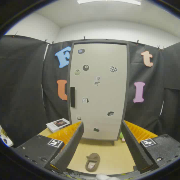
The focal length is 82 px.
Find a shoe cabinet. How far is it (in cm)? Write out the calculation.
Location: (98, 90)
Edges: (69, 88), (126, 91)
Span in the image = sqrt((126 - 69)^2 + (91 - 88)^2) = 57 px
True span: about 36.3 cm
Depth = focal length * true span / span in the image = 82 * 36.3 / 57 = 52.2 cm
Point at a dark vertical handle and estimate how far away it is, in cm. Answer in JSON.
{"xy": [72, 97], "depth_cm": 51.3}
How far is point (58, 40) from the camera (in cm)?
105.8
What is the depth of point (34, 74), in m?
0.82
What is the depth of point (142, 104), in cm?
102.4
